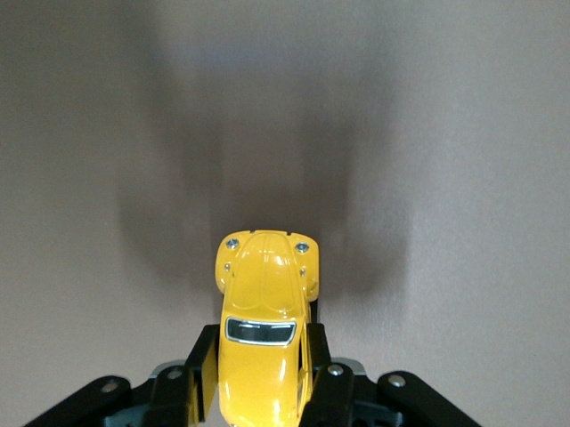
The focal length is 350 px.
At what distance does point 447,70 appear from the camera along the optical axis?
0.489 ft

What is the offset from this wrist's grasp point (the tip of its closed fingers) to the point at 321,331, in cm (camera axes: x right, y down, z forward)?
(2.6, -0.9, -1.5)

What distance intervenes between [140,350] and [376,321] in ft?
0.425

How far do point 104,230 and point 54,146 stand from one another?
5.0 cm

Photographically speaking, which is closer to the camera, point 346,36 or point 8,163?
point 346,36

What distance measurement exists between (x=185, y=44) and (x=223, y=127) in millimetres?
41

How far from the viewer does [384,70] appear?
152 mm

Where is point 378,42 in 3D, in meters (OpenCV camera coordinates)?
(0.040, -0.076, 0.150)

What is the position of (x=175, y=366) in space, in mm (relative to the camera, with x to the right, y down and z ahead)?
(-39, 53, 120)

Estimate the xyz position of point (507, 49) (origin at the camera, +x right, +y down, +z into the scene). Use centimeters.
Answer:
(9.3, -7.0, 14.5)

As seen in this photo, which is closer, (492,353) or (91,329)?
(492,353)

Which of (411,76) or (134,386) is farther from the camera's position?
(134,386)

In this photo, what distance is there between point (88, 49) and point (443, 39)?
0.539 feet

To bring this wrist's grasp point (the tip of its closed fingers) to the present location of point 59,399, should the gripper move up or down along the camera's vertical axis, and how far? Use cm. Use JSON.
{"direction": "down", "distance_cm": 5.0}

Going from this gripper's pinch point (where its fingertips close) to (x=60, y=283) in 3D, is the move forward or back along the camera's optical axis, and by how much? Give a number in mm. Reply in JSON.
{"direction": "forward", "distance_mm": 25}

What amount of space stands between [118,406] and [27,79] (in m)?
0.163

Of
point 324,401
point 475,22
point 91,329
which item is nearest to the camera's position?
point 324,401

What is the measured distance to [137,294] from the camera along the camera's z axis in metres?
0.185

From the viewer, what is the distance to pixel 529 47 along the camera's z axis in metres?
0.144

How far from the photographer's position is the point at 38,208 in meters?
0.182

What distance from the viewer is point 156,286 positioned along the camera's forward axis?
183mm

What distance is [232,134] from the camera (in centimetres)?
16.4

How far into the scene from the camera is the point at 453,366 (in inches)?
6.77

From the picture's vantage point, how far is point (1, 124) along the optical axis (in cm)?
17.6

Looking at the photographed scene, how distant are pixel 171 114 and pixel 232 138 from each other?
0.032m

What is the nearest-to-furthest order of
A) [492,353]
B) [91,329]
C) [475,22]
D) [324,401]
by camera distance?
[324,401] < [475,22] < [492,353] < [91,329]

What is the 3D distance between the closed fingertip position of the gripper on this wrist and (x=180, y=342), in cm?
5.3
